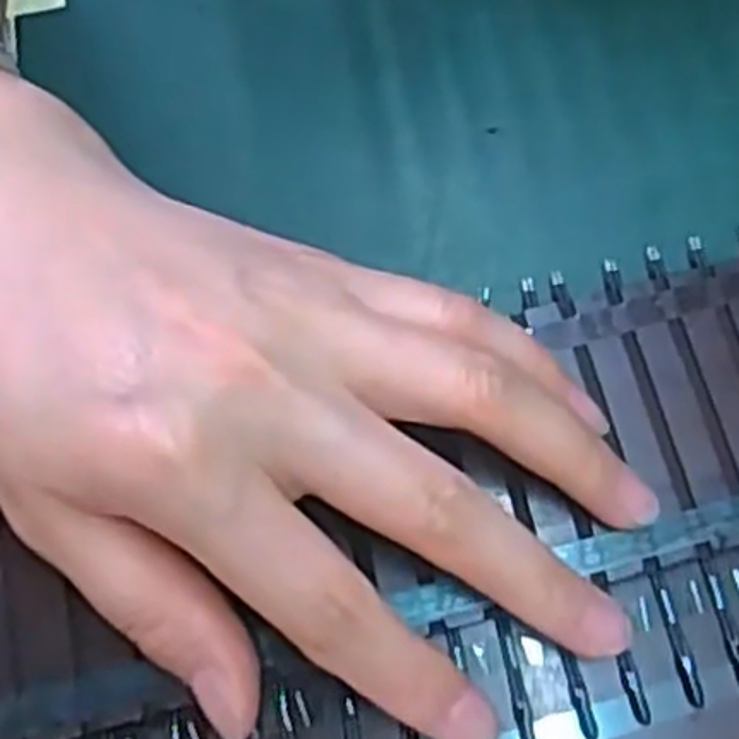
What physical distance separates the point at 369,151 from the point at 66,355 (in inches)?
4.18

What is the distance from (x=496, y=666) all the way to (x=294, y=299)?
9.1 centimetres

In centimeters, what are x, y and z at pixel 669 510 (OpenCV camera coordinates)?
(6.7, 3.1, 23.7)

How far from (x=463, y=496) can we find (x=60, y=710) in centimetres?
9.4

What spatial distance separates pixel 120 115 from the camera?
29.2 cm

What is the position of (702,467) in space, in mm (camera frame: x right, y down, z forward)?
(75, 22, 241)

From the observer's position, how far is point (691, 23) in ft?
0.935

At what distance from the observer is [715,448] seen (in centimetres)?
24.2

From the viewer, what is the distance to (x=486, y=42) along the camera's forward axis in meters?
0.288

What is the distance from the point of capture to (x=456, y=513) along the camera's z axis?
21.1cm

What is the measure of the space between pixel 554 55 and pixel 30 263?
0.146m

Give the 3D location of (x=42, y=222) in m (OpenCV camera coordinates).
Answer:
(-0.068, -0.032, 0.232)

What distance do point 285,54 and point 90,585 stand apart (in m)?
0.153

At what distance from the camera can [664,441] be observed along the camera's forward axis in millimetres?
243

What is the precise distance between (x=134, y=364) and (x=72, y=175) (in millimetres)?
57

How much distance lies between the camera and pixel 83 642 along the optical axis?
0.785 ft

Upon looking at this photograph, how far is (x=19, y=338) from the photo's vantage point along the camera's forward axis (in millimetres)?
222

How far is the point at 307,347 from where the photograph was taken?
21.9cm
